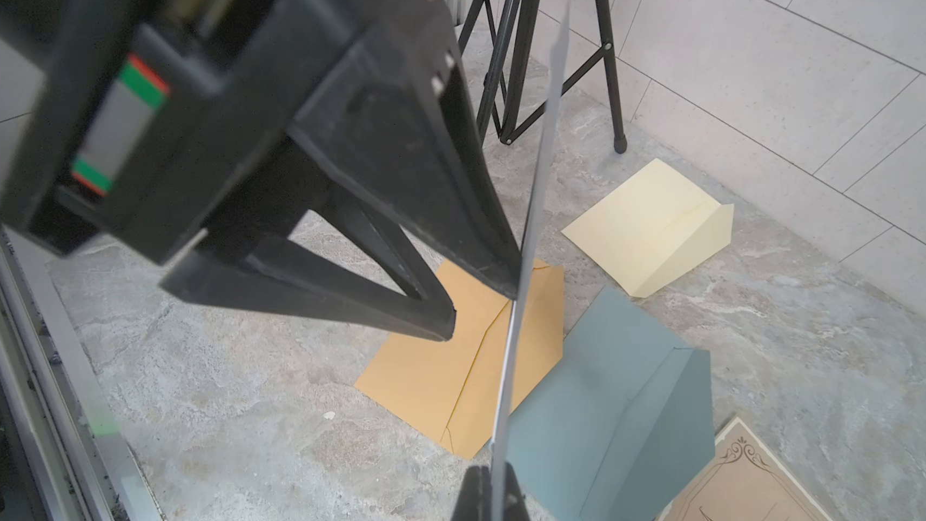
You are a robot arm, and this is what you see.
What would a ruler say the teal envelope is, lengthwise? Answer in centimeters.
roughly 21.9 centimetres
